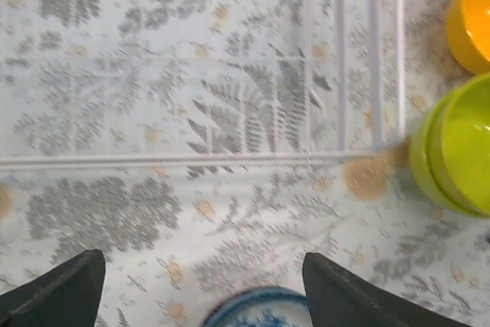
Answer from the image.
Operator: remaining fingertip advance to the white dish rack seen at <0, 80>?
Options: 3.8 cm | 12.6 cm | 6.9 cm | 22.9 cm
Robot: 22.9 cm
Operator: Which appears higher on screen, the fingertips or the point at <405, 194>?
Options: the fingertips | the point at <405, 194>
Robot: the point at <405, 194>
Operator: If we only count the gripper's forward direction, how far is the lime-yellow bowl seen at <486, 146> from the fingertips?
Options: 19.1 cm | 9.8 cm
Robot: 19.1 cm
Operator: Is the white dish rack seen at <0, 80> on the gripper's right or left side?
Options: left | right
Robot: left
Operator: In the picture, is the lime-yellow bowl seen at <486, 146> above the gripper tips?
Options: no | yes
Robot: yes
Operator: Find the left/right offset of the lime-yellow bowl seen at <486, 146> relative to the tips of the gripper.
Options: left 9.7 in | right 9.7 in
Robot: right 9.7 in
